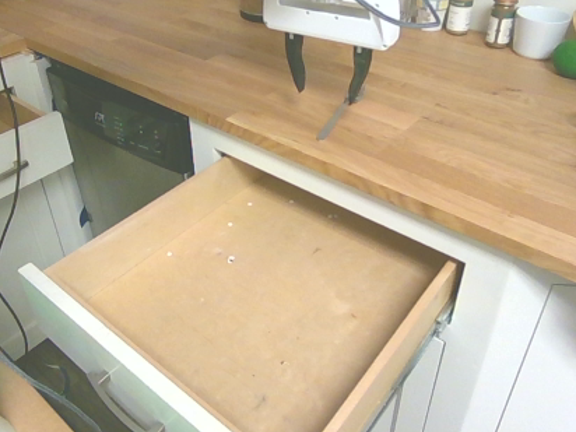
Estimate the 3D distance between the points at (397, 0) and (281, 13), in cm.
16.5
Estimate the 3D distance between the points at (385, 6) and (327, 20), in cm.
8.9
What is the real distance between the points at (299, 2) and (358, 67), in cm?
12.1
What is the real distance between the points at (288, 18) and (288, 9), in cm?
1.4
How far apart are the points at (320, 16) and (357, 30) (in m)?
0.06
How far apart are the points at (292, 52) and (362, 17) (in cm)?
13.4
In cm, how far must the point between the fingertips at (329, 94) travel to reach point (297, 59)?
7.1
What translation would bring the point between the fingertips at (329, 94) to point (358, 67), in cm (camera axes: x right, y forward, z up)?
3.3, -6.5, 3.1
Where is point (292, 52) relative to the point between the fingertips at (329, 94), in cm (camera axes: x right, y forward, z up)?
-5.5, -1.4, 6.1
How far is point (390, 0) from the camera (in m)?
0.68
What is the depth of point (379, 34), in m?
0.70
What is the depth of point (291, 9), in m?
0.76
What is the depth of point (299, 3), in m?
0.75
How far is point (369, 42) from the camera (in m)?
0.72
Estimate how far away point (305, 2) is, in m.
0.75
